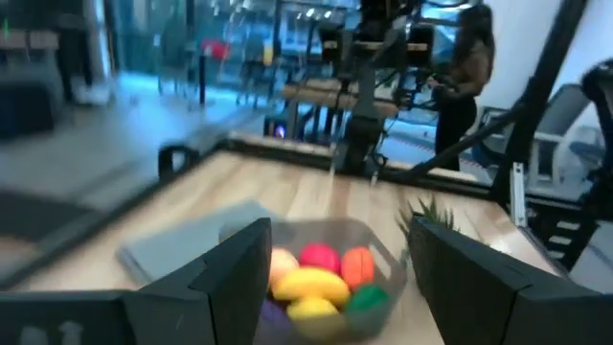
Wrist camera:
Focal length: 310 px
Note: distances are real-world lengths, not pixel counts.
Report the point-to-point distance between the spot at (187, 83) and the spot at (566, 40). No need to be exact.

Roughly 486 cm

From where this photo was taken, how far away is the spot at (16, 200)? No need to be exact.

Roughly 199 cm

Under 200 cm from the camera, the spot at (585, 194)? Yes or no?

Yes

